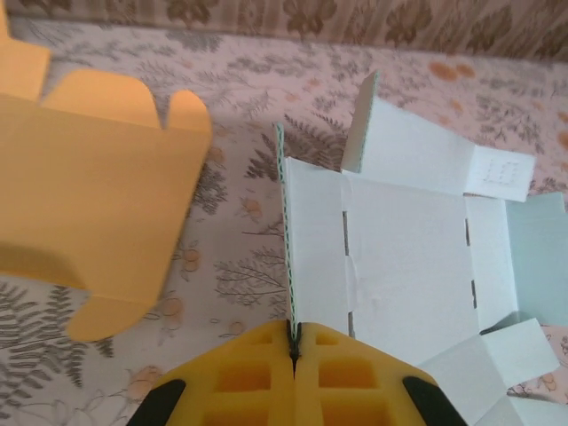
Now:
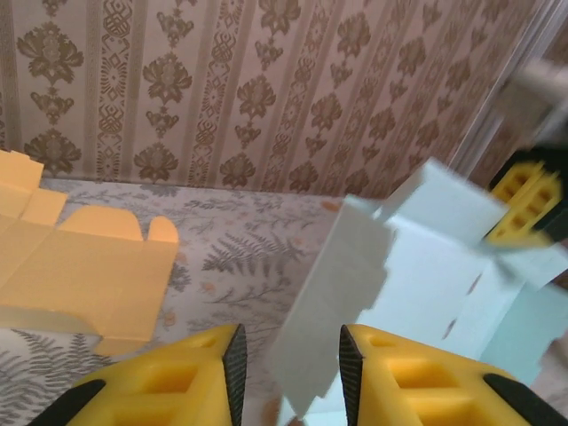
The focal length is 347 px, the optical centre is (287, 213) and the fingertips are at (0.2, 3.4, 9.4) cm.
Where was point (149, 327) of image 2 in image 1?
[158, 280]
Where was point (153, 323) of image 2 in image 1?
[164, 270]
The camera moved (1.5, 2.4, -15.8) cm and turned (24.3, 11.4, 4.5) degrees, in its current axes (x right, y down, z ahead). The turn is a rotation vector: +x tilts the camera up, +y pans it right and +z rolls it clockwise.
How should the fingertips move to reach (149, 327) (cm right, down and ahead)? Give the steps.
Match in image 1: (158, 280)
Lens distortion: small
With the camera's turn undone = (158, 280) rotated by (-24.3, -11.4, -4.5) degrees = (44, 497)
Disparity in y = 497 − 327 = 170 px
Pixels from centre = 497 − 213 = 284 px
Depth = (focal length × move down − pixels from centre × move ahead) ÷ disparity = (347 × 2.4 − 284 × (-15.8)) ÷ 170 = (832.8 − (-4487.2)) ÷ 170 = 5320 ÷ 170 = 31.3 cm
Right of the camera = (x − centre x) × depth ÷ focal length = (149 − 287) × 31.3 ÷ 347 = -12.4 cm
Down from the camera = (y − centre y) × depth ÷ focal length = (327 − 213) × 31.3 ÷ 347 = 10.3 cm
From the fingertips = (right, down, depth) − fingertips = (-12.4, 10.3, 31.3) − (0.2, 3.4, 9.4) = (-12.6, 6.9, 21.9) cm
Between the fingers? no
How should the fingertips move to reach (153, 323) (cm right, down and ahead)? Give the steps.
Match in image 1: (164, 270)
Lens distortion: small
With the camera's turn undone = (164, 270) rotated by (-24.3, -11.4, -4.5) degrees = (55, 479)
Disparity in y = 479 − 323 = 156 px
Pixels from centre = 479 − 213 = 266 px
Depth = (focal length × move down − pixels from centre × move ahead) ÷ disparity = (347 × 2.4 − 266 × (-15.8)) ÷ 156 = (832.8 − (-4202.8)) ÷ 156 = 5035.6 ÷ 156 = 32.3 cm
Right of the camera = (x − centre x) × depth ÷ focal length = (153 − 287) × 32.3 ÷ 347 = -12.5 cm
Down from the camera = (y − centre y) × depth ÷ focal length = (323 − 213) × 32.3 ÷ 347 = 10.2 cm
From the fingertips = (right, down, depth) − fingertips = (-12.5, 10.2, 32.3) − (0.2, 3.4, 9.4) = (-12.7, 6.8, 22.9) cm
Between the fingers? no
